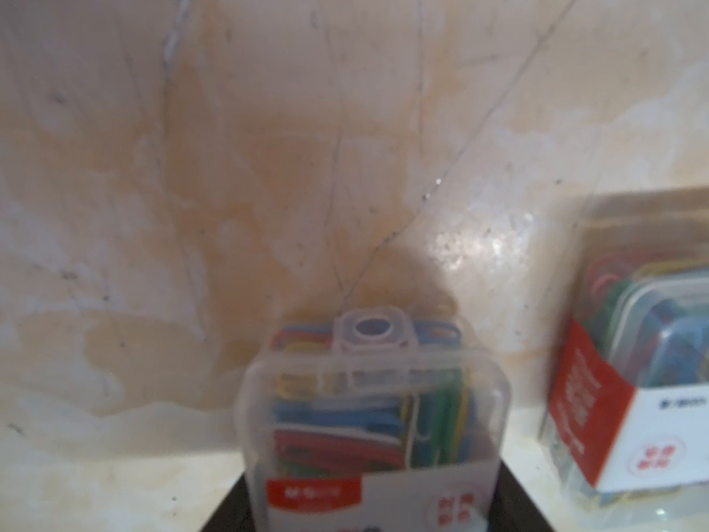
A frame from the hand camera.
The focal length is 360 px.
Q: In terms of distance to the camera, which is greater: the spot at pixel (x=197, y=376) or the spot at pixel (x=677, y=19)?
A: spot at pixel (x=197, y=376)
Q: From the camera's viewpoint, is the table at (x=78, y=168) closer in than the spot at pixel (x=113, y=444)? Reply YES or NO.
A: YES
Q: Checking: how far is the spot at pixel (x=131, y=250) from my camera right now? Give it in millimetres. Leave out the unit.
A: 75
